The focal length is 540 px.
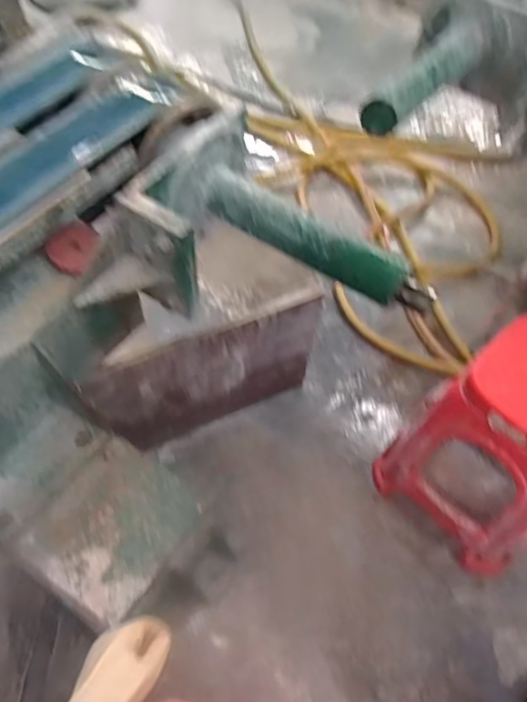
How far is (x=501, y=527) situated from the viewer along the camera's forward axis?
1.138 m

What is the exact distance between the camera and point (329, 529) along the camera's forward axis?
4.271ft

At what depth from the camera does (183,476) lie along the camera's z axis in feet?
4.293

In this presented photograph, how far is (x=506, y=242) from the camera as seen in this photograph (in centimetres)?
194.3

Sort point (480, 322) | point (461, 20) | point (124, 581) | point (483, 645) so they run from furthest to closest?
1. point (480, 322)
2. point (461, 20)
3. point (483, 645)
4. point (124, 581)

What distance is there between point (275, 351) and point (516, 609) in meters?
0.832

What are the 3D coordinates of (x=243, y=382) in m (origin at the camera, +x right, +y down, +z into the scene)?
(-0.051, 0.083, 1.363)

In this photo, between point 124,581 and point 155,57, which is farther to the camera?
point 155,57

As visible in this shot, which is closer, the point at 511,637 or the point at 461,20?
the point at 511,637

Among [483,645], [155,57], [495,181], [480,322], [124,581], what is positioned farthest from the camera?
[155,57]

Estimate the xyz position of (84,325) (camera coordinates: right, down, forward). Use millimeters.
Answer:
(-319, -44, 960)

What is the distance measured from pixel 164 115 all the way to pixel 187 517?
27.84 inches

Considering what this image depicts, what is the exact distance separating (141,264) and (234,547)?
0.694m

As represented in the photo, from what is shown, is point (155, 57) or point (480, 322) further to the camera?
point (155, 57)

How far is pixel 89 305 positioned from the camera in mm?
920

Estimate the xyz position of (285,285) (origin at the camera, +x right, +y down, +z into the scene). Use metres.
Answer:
(0.071, -0.210, 1.784)

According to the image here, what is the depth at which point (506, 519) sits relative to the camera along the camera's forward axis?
3.666 ft

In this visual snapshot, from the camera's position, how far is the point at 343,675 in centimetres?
111.3

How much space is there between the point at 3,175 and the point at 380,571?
43.99 inches

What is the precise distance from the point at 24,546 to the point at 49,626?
1.173 feet

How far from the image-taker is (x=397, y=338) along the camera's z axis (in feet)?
5.445

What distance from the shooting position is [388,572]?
4.082ft

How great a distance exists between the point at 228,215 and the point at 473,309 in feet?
3.242
